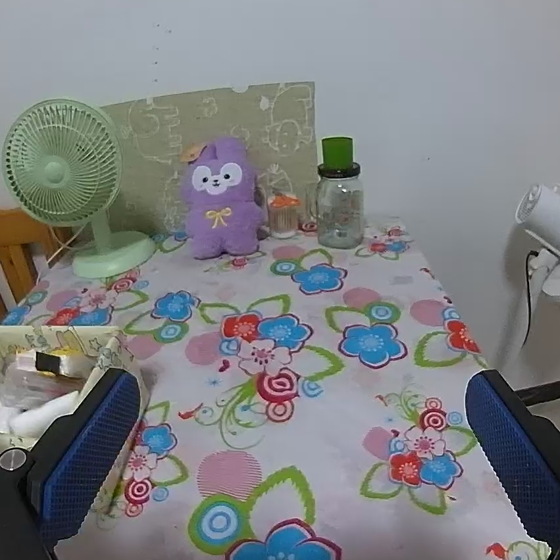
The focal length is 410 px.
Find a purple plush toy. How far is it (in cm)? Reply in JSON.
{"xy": [218, 183], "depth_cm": 69.0}
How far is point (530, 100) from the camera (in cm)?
71.9
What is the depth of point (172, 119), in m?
0.73
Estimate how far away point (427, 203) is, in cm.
82.1
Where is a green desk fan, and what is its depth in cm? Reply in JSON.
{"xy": [61, 153], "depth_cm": 52.6}
